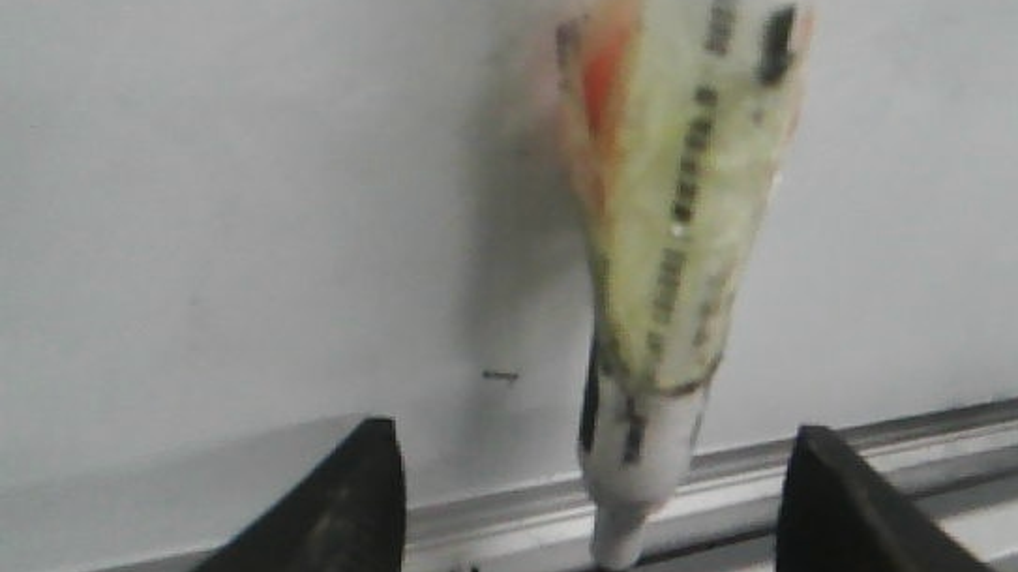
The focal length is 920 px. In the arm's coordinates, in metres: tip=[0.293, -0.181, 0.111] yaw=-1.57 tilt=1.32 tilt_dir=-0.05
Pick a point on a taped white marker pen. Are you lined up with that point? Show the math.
Taped white marker pen: at (685, 55)
Going straight down, the gripper lands at: (598, 486)
Error right in the picture ≈ -0.005 m (measured parallel to the ground, though from here the point appears right of the landing spot)
Error up in the picture ≈ 0.007 m
Picture right, in the arm's axes = (cos(yaw), sin(yaw)) = (cos(-1.57), sin(-1.57)) = (0.001, -1.000)
Picture up, in the arm's axes = (-sin(yaw), cos(yaw)) = (1.000, 0.001)
Move = error right · picture right + error up · picture up = -0.005 · (0.001, -1.000) + 0.007 · (1.000, 0.001) = (0.007, 0.005) m
Target = tip + move = (0.293, -0.181) + (0.007, 0.005) = (0.300, -0.176) m
Distance to move = √(0.007² + 0.005²) = 0.009 m
Lined up (within 0.02 m)? 0.009 < 0.02, so yes
